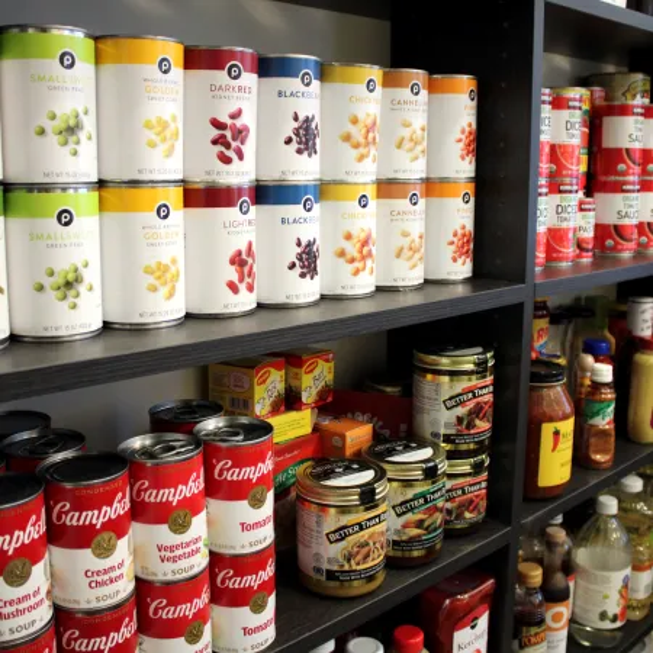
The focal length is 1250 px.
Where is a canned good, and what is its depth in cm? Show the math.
Pixel: (54, 261)
Edge pixels: (50, 185), (57, 340)
Apparent span = √((57 − 50)² + (340 − 185)²) = 155 px
Actual span ≈ 11.6 cm
Depth = focal length × actual span / apparent span = 1250 × 11.6 / 155 = 93.5 cm
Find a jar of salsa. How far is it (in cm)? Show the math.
Pixel: (549, 433)
Edge pixels: (546, 498), (550, 363)
Apparent span = √((550 − 546)² + (498 − 363)²) = 135 px
Actual span ≈ 14.9 cm
Depth = focal length × actual span / apparent span = 1250 × 14.9 / 135 = 138.0 cm
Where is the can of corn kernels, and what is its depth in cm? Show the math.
Pixel: (142, 254)
Edge pixels: (141, 185), (145, 328)
Apparent span = √((145 − 141)² + (328 − 185)²) = 143 px
Actual span ≈ 11.3 cm
Depth = focal length × actual span / apparent span = 1250 × 11.3 / 143 = 98.8 cm
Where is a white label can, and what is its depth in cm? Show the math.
Pixel: (140, 108)
Edge pixels: (138, 37), (142, 180)
Apparent span = √((142 − 138)² + (180 − 37)²) = 143 px
Actual span ≈ 11.0 cm
Depth = focal length × actual span / apparent span = 1250 × 11.0 / 143 = 96.2 cm
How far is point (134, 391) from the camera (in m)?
1.204
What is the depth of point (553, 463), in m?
1.386
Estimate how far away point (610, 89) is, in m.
1.624
